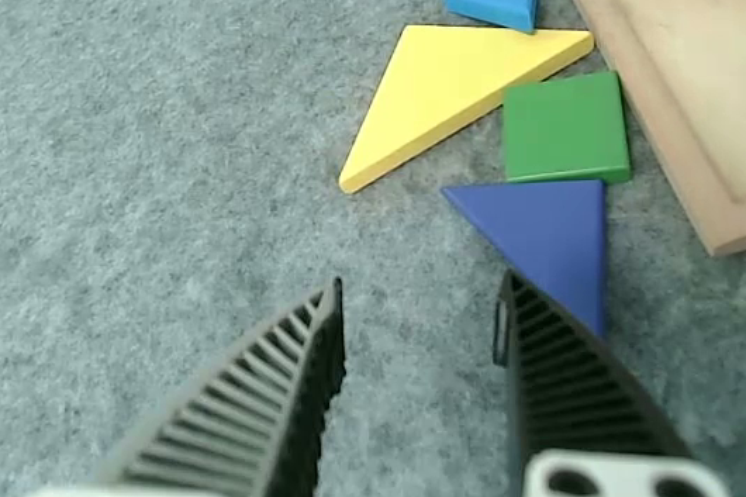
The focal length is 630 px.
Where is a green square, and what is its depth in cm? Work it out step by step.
Position in the image: (565, 133)
Edge pixels: (504, 136), (624, 125)
Size in the image = sqrt((624 - 504)**2 + (136 - 125)**2) = 121 px
True size ~ 3.3 cm
Depth = focal length * true size / size in the image = 630 * 3.3 / 121 = 17.2 cm
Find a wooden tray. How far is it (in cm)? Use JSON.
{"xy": [741, 68], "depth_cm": 17.4}
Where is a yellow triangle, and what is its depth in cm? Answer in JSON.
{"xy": [446, 76], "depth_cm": 20.4}
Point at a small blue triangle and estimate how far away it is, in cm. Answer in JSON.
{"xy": [506, 4], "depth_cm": 20.3}
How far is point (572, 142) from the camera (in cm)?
17.6
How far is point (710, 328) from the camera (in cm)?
15.1
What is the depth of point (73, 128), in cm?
26.2
